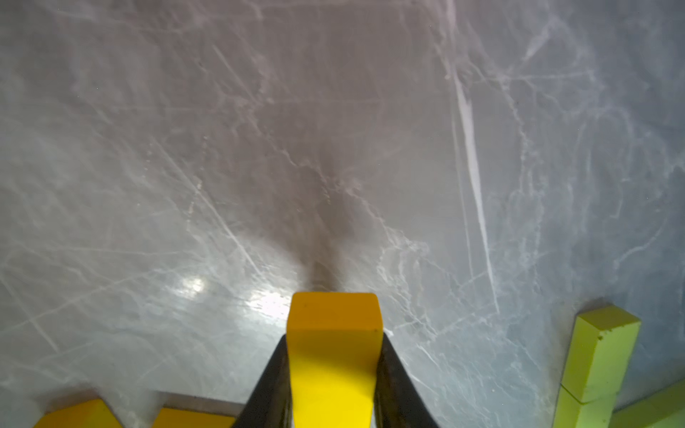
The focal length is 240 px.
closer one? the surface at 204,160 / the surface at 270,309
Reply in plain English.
The surface at 204,160 is closest.
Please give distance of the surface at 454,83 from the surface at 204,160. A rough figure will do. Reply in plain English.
Roughly 0.11 metres in a straight line.
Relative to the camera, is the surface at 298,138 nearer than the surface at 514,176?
Yes
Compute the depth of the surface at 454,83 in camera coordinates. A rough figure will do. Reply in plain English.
Estimated at 0.11 metres.
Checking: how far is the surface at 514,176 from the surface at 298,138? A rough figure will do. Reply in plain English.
About 0.11 metres apart.
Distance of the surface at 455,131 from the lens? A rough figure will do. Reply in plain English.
It's about 0.11 metres away.
